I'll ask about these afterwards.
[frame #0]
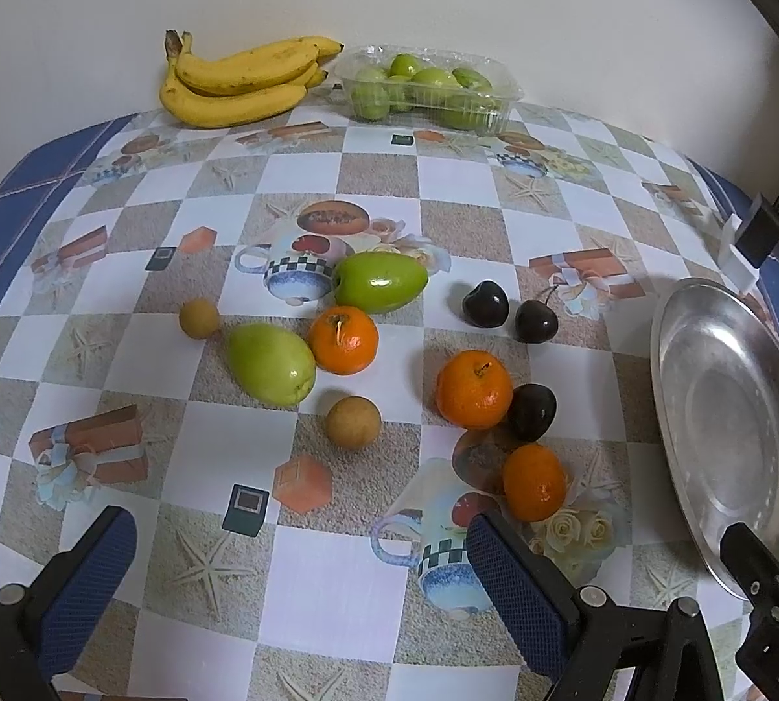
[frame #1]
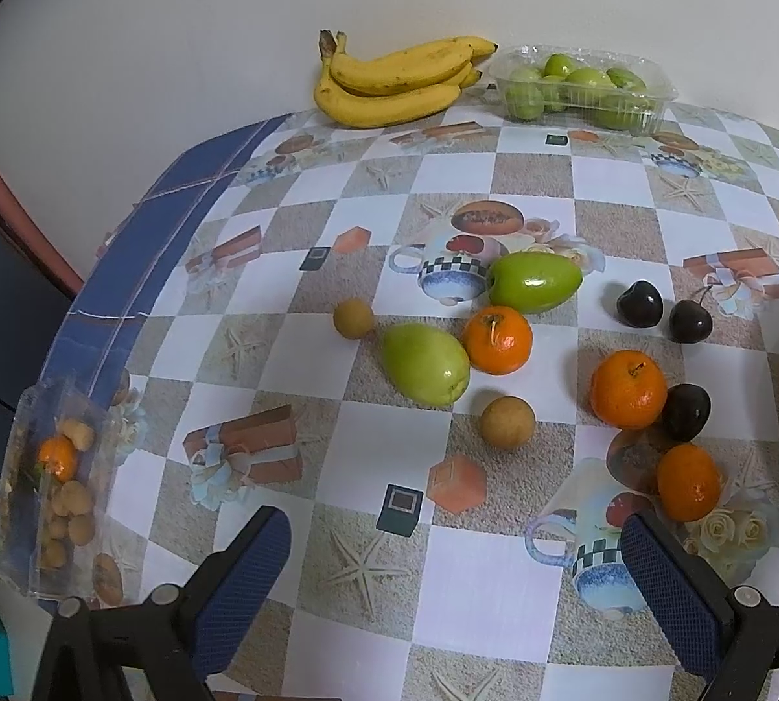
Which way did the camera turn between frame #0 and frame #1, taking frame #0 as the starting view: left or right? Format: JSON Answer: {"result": "left"}
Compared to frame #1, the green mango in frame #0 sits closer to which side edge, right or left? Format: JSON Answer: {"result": "left"}
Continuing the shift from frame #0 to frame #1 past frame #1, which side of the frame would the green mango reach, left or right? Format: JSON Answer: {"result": "right"}
